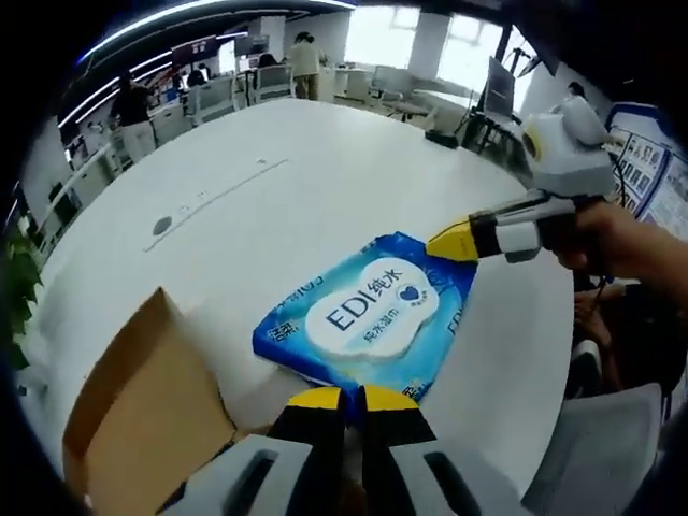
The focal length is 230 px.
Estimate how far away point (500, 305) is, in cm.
22.9
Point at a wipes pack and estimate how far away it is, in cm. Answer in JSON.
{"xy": [371, 317], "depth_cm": 15.6}
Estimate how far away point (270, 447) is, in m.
0.048
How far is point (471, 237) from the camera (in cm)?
15.4
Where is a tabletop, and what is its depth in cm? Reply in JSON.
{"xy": [323, 194], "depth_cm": 30.8}
